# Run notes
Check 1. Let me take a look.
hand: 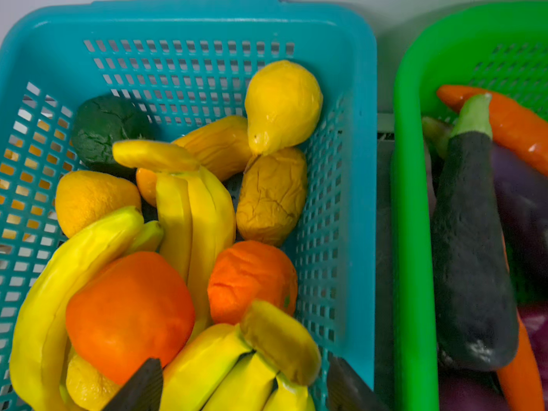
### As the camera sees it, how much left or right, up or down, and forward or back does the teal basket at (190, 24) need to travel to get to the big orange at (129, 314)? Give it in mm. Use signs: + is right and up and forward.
(-27, -179, -36)

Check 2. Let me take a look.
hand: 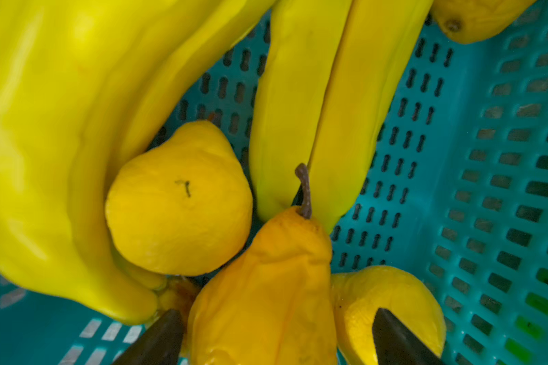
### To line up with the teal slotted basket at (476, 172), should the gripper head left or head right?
right

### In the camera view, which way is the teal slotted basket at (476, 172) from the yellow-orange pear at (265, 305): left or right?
right

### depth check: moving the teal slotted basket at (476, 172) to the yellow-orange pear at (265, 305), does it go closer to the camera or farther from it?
closer

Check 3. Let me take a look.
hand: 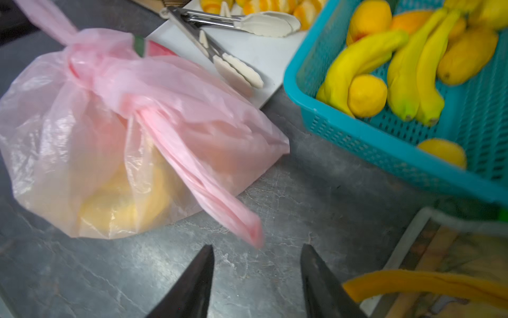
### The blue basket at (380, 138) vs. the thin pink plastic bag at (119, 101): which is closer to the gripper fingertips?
thin pink plastic bag

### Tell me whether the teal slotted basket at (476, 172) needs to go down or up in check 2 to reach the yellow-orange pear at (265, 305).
down

